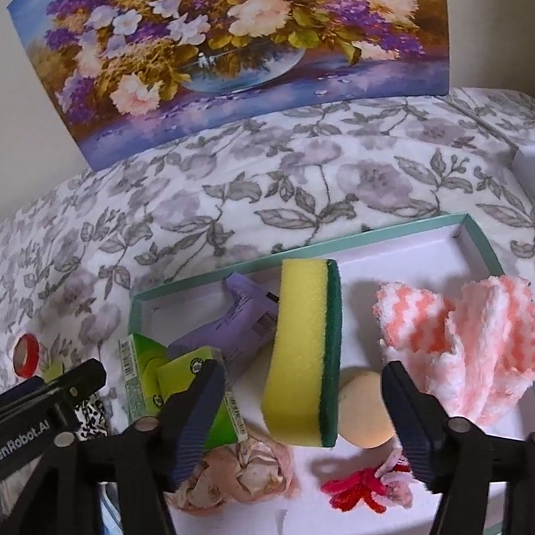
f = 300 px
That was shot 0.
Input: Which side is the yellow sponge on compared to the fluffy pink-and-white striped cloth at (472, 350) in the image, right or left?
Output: Left.
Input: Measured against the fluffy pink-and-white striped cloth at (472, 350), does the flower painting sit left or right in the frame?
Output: Left.
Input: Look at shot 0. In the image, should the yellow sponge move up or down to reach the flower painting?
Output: Up.
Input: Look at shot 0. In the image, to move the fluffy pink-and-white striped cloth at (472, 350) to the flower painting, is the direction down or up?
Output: Up.
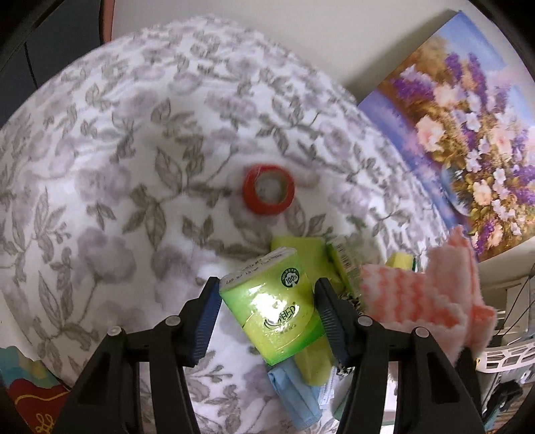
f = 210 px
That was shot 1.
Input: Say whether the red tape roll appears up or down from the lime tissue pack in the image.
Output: Up.
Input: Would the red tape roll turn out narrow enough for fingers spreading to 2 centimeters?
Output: No.
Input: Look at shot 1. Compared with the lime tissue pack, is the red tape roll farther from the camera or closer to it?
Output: Farther.
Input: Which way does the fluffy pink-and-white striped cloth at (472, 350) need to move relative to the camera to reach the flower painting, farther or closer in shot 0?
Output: Farther.
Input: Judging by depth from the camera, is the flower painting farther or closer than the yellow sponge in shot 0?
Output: Farther.
